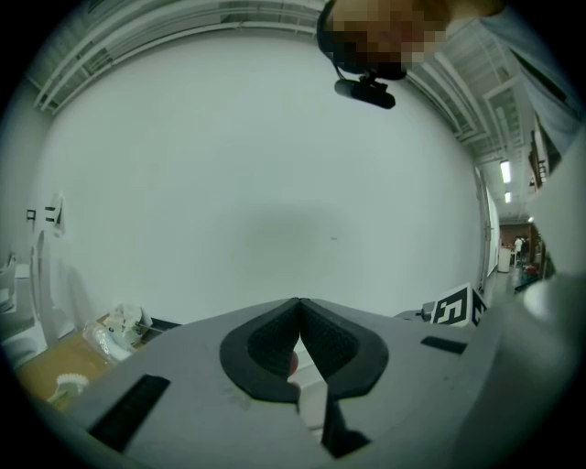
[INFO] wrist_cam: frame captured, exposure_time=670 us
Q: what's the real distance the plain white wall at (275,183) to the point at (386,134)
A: 68.6 centimetres
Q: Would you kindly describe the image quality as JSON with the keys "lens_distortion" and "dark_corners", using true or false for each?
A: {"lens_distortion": true, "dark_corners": true}
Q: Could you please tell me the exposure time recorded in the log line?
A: 670 us
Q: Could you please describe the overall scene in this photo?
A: This is a wide fisheye view of an indoor space, with a large pale wall filling the background and pipes or beams along the ceiling. A grey gripper body with black fingers is in the foreground, and a person with a blurred face and a dark headset leans in at the top. A cube-like object with a black and white marker is on the right, and a brown surface with some plastic wrapping is at the lower left.
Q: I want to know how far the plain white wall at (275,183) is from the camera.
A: 43.7 centimetres
